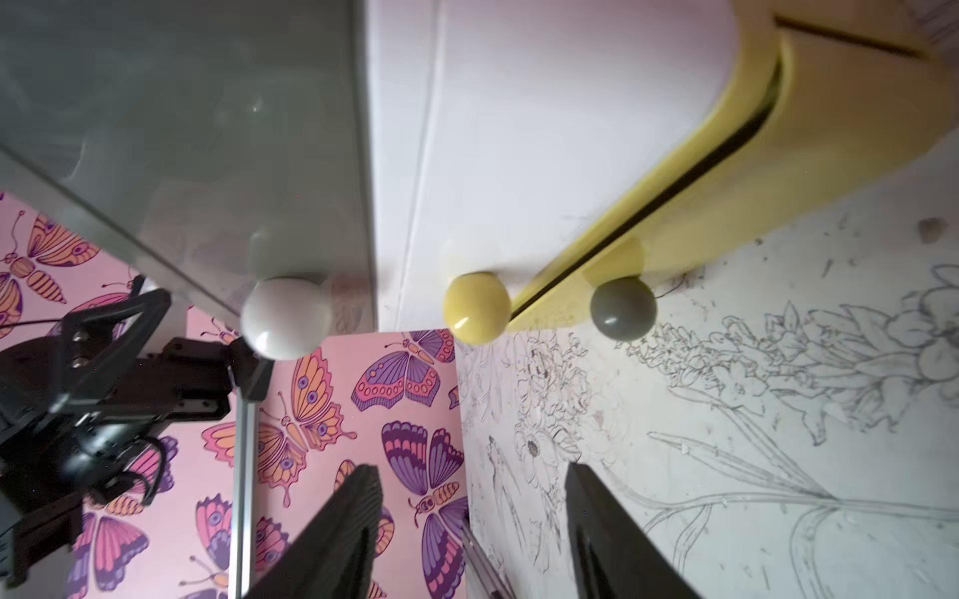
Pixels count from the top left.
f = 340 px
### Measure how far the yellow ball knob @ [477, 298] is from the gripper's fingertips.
0.062m

